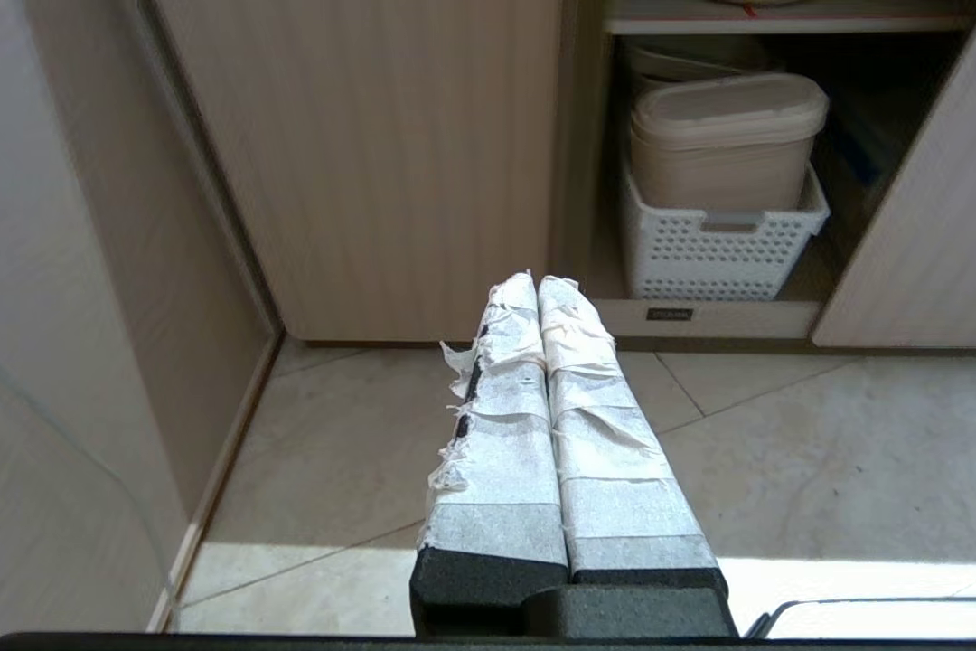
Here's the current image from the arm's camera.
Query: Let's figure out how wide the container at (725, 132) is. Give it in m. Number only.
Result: 0.228
